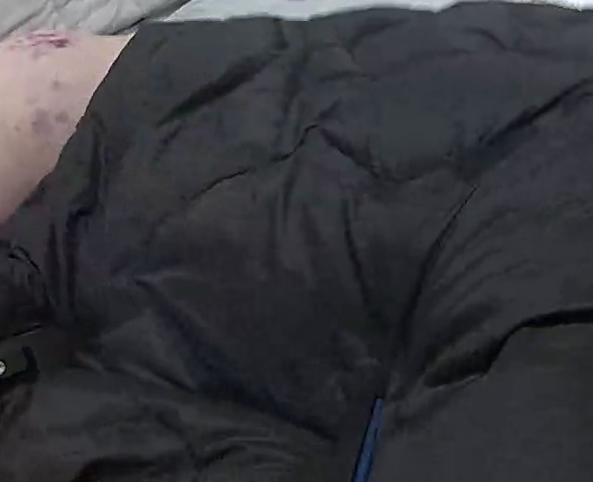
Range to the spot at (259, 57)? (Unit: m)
0.260 meters
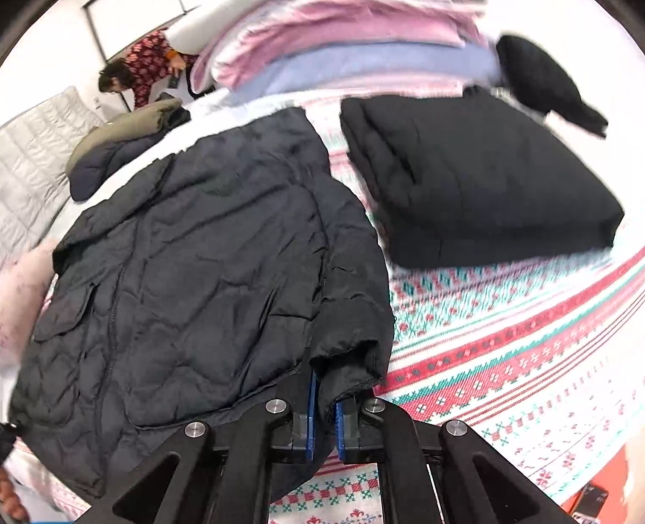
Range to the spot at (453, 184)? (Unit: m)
0.182 meters
